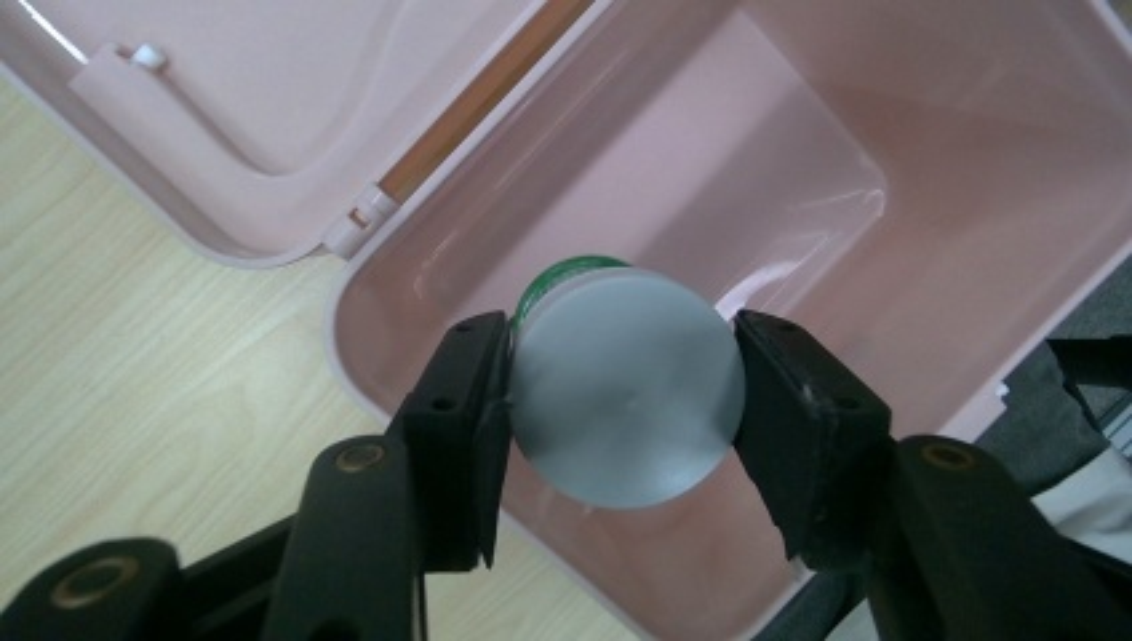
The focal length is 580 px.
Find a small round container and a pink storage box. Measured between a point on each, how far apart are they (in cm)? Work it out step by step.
Small round container: pixel (626, 367), depth ≈ 9.3 cm
Pink storage box: pixel (850, 158), depth ≈ 28.3 cm
Offset across the image ≈ 15.6 cm
Depth offset = 28.3 − 9.3 = 19.0 cm
Distance = √(offset across the image² + depth offset²) = √(15.6² + 19.0²) = 24.6 cm
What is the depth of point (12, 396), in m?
0.259
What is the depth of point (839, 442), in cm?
7.2
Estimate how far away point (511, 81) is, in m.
0.152
